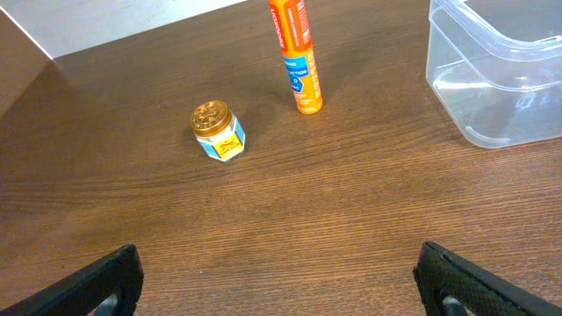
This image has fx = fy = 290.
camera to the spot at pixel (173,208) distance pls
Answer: Approximately 0.275 m.
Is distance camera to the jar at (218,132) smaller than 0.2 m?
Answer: No.
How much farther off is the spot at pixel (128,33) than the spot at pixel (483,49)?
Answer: Approximately 0.418 m.
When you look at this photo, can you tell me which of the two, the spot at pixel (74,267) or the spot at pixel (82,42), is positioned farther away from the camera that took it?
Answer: The spot at pixel (82,42).
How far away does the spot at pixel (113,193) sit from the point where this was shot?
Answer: Approximately 0.309 m.
